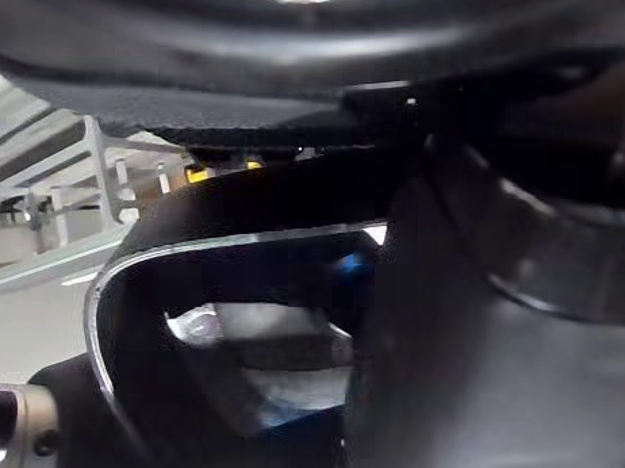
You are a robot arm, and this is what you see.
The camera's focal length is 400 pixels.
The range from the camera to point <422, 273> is 6 centimetres.
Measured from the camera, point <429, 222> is 6 centimetres away.
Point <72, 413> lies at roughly 14 centimetres from the camera.
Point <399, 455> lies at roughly 7 centimetres from the camera.
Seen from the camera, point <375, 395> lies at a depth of 7 centimetres.
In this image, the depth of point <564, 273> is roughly 4 centimetres.
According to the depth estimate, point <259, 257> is 14 centimetres from the camera.
